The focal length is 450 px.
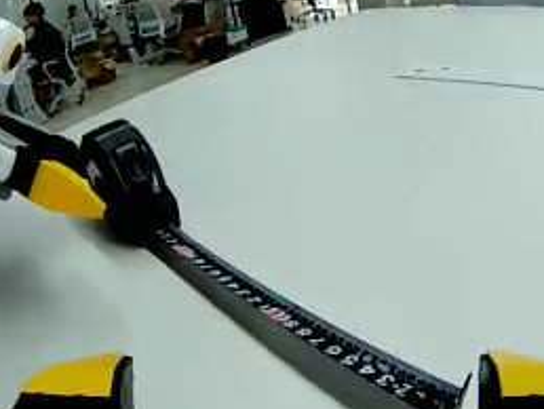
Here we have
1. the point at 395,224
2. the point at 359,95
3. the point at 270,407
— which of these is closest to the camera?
the point at 270,407

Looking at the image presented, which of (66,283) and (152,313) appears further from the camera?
(66,283)

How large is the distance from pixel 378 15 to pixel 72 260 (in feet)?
3.129

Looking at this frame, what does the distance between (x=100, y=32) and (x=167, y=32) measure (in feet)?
3.240

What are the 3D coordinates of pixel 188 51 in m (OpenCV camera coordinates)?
(-0.955, -1.687, 4.729)

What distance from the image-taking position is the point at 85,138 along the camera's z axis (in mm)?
325

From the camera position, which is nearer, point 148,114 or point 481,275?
point 481,275

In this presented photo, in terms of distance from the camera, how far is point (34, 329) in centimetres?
26.1

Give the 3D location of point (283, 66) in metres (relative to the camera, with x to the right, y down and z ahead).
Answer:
(0.018, -0.230, 0.721)

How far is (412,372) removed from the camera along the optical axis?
16.8 cm

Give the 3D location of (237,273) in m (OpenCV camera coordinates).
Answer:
(-0.021, 0.041, 0.264)

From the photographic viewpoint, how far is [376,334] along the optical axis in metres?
0.209

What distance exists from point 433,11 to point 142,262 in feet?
3.095

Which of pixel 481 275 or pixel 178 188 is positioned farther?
pixel 178 188

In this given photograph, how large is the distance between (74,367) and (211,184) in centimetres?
26.4

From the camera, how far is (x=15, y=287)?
308 millimetres

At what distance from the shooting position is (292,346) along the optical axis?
0.204m

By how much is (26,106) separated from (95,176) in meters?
0.878

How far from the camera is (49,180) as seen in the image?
0.848ft

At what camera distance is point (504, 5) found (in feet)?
3.088

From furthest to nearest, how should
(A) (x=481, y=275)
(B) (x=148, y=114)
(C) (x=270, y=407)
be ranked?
1. (B) (x=148, y=114)
2. (A) (x=481, y=275)
3. (C) (x=270, y=407)

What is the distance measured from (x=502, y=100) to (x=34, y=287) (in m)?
0.470

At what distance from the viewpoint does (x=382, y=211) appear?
0.298 m
